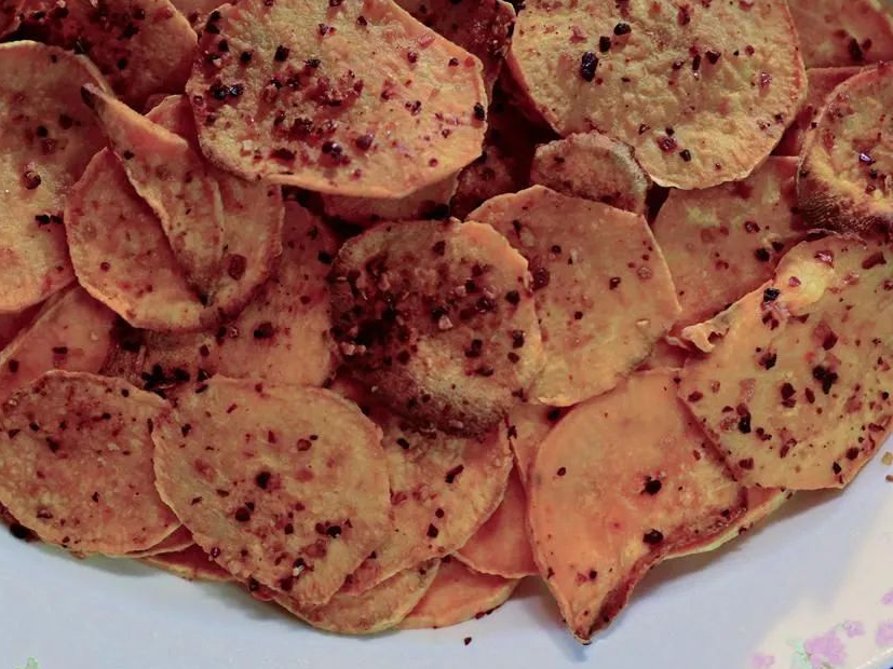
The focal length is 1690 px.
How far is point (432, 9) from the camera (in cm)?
34.5
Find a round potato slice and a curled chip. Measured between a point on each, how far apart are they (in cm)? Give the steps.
Round potato slice: pixel (665, 54), depth ≈ 35.0 cm
Curled chip: pixel (335, 91), depth ≈ 33.8 cm
Difference across the image ≈ 6.9 cm
Depth difference = 35.0 - 33.8 = 1.2 cm
Total distance = √(difference across the image² + depth difference²) = √(6.9² + 1.2²) = 7.0 cm
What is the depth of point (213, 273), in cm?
34.0
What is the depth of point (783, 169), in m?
0.357
